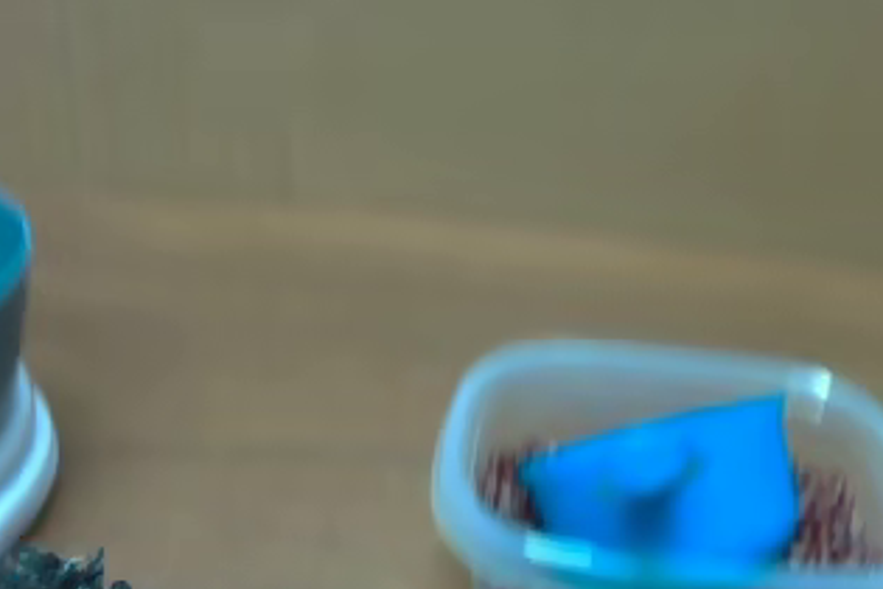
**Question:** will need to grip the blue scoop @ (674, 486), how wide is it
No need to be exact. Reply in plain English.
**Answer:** The real width of the blue scoop @ (674, 486) is roughly 4cm.

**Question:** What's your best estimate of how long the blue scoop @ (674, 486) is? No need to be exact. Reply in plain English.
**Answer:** At full length, the blue scoop @ (674, 486) measures close to 8cm.

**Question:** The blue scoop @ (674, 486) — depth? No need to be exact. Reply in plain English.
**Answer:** In this image, the depth of the blue scoop @ (674, 486) is roughly 26cm.

